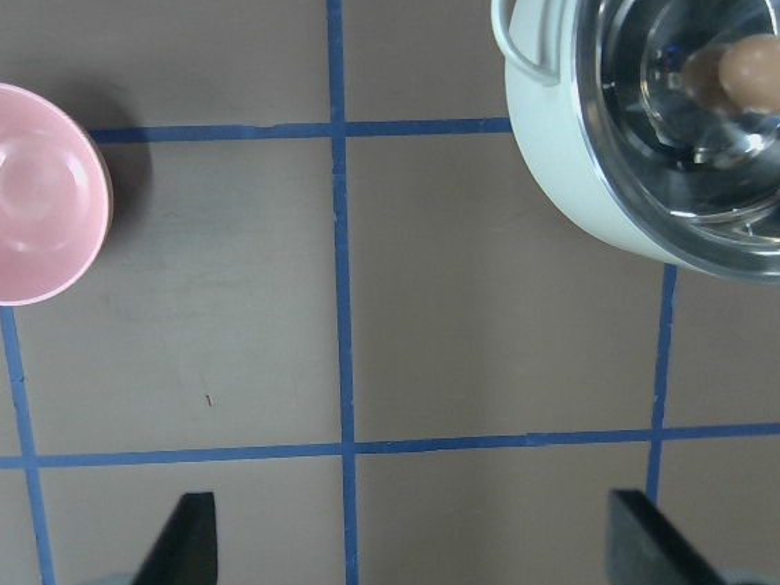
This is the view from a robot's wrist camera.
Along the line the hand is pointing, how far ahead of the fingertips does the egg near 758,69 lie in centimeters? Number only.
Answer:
20.9
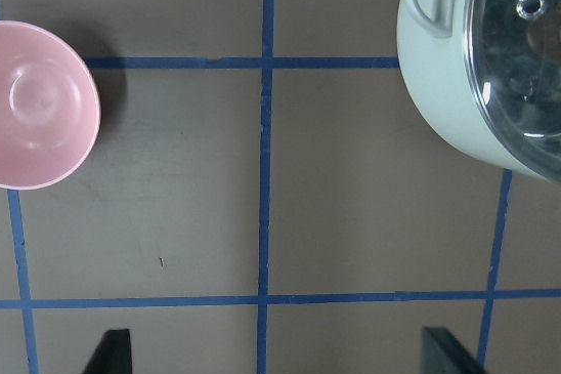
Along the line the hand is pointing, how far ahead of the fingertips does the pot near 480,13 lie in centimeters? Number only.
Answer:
15.9
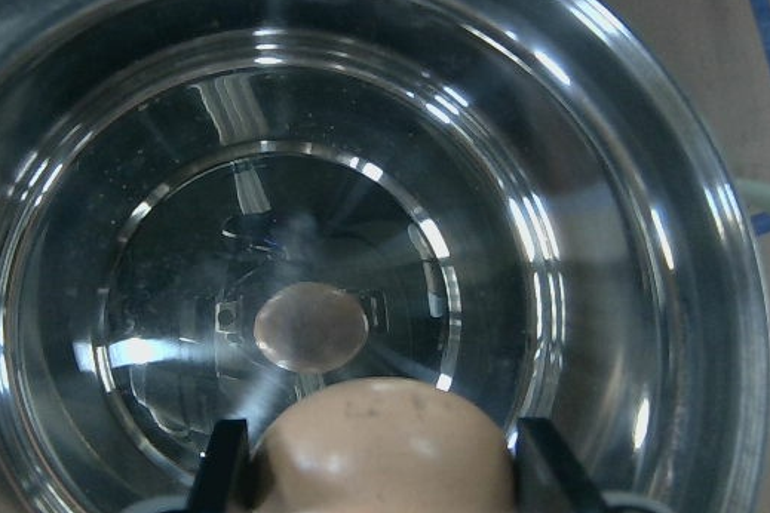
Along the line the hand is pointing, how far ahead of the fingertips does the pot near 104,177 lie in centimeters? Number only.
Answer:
8.8
